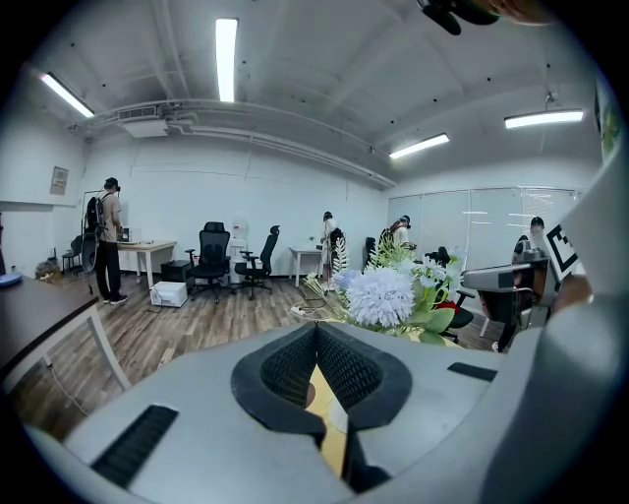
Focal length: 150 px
Estimate how far from the lens the point at (x=235, y=167) is. Give it in cm.
283 centimeters
If you measured from the camera, would the point at (x=356, y=233) or the point at (x=319, y=184) be closer?
The point at (x=319, y=184)
Depth reading at the point at (x=261, y=261) (cm)?
264 centimeters
Measure the point at (x=235, y=167) to the point at (x=212, y=219), straight line. Give it in cm.
124 centimeters
Determine whether the point at (x=227, y=238) is positioned at a distance of less than 100 centimeters from the camera.
No
what depth is the point at (x=212, y=219) at
Give it in cm.
277 centimeters
